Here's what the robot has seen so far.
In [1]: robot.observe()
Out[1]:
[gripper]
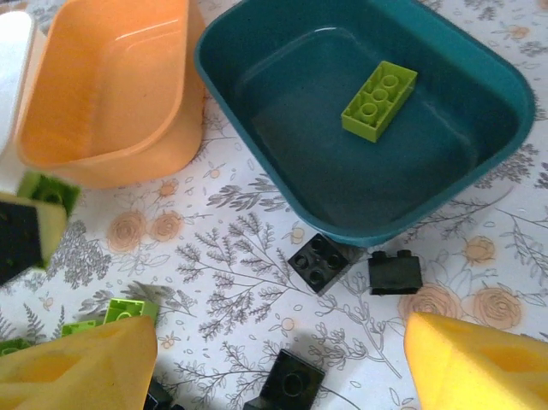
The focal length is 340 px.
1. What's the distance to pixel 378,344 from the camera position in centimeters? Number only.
22.2
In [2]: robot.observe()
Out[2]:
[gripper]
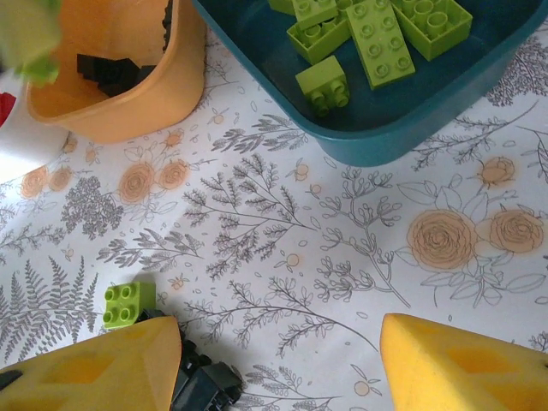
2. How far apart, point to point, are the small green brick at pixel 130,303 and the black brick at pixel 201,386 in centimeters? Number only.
9.0
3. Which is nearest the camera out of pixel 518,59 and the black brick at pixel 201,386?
black brick at pixel 201,386
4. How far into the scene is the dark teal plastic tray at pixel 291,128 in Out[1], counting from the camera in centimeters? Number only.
30.4
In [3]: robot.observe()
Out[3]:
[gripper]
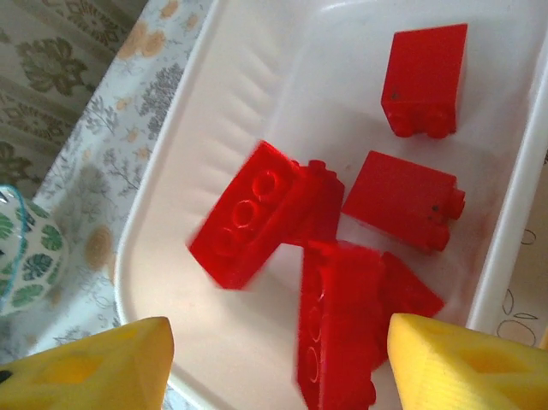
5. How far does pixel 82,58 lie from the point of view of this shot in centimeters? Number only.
40.6
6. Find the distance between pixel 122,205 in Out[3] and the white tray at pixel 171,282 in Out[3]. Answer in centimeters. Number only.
13.2
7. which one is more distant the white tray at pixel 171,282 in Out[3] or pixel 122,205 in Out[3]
pixel 122,205 in Out[3]
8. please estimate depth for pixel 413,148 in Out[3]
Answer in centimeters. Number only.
17.3
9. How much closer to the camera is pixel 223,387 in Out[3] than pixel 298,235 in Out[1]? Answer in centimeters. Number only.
12.8
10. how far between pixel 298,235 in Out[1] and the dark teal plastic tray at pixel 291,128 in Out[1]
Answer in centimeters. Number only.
10.1
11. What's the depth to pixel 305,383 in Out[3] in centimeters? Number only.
12.5
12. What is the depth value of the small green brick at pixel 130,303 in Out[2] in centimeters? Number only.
24.9
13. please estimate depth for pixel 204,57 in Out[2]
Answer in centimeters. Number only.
32.7
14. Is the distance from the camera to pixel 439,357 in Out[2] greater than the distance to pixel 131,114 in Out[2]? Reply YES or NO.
NO.
